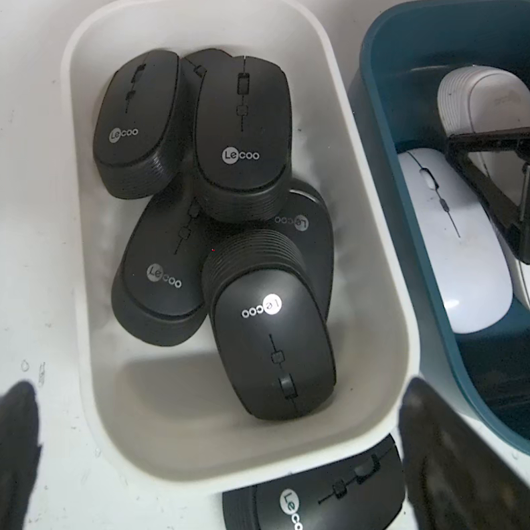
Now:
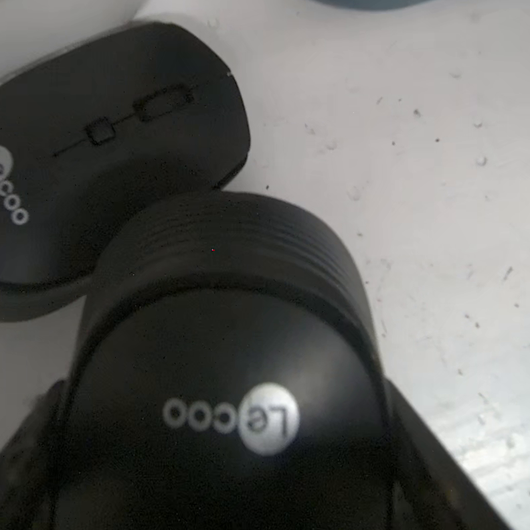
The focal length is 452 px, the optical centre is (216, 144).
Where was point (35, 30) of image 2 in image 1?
[317, 428]
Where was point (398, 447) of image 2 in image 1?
on the gripper
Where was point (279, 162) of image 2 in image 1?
hidden
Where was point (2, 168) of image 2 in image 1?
[293, 504]
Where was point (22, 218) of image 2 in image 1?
out of view
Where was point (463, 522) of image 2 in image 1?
on the gripper
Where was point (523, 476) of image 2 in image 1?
out of view
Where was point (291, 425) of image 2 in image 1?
out of view
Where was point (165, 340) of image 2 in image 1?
out of view
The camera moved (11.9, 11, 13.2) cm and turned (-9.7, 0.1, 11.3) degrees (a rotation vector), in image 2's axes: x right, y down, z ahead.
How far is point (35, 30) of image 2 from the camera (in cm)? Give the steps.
Same point in image 1: (317, 428)
Lens distortion: small, but non-square pixels can throw off triangulation
Depth by eye ≈ 11.6 cm
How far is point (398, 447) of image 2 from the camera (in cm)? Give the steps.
Same point in image 1: it moves with the camera, so can't triangulate
Depth by eye ≈ 7.7 cm
